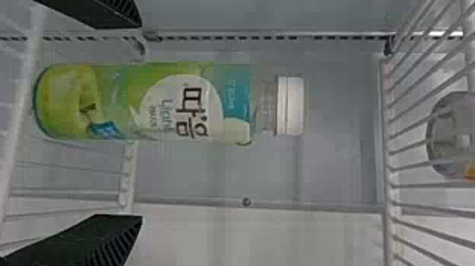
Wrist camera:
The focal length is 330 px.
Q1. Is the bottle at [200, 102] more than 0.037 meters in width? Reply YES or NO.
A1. YES.

